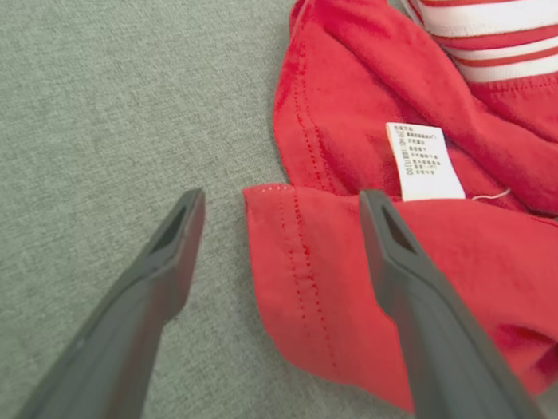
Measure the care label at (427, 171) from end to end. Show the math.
Actual size ≈ 2.7 cm
Endpoints: (417, 125), (434, 198)
Size in pixels = sqrt((434 - 417)^2 + (198 - 125)^2) = 75 px
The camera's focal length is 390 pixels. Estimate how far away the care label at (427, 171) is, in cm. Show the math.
Distance from the camera = focal length * actual size / size in pixels = 390 * 2.7 / 75 = 14.0 cm
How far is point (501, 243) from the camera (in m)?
0.12
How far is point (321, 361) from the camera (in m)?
0.10
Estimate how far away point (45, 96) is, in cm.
13.2
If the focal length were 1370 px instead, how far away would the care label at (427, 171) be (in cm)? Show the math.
Distance from the camera = focal length * actual size / size in pixels = 1370 * 2.7 / 75 = 49.3 cm
